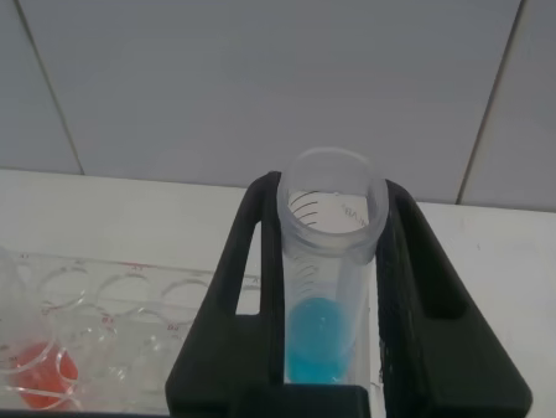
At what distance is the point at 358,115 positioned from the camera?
1.168 feet

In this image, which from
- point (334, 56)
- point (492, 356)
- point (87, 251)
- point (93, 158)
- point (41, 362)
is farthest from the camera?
point (93, 158)

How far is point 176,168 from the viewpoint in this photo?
42.6cm

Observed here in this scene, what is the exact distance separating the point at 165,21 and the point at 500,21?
10.31 inches

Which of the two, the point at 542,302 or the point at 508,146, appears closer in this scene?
the point at 542,302

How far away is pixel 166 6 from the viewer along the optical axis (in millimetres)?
324

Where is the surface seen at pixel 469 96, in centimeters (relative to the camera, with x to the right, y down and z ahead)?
(16.0, -9.4, 32.7)

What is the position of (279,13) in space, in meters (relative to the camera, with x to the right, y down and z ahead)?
(0.001, -0.153, 0.313)

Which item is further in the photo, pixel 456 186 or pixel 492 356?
pixel 456 186

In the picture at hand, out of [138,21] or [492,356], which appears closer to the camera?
[492,356]

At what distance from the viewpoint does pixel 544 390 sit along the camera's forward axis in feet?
0.813

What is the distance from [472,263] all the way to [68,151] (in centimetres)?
41.6

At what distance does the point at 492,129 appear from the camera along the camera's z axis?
1.122 feet

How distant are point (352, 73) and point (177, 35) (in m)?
0.149

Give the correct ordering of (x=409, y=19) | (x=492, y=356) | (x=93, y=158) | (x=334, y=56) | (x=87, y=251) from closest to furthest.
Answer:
(x=492, y=356) < (x=409, y=19) < (x=334, y=56) < (x=87, y=251) < (x=93, y=158)

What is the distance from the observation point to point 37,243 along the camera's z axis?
0.379 meters

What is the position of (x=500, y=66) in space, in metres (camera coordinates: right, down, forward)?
(0.176, -0.112, 0.308)

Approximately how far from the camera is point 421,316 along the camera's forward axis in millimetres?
77

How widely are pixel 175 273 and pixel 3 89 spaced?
267 millimetres

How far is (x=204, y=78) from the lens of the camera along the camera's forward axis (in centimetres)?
35.9

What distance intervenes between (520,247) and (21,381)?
1.232ft

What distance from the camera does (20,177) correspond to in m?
0.454

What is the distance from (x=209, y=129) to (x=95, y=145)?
129mm
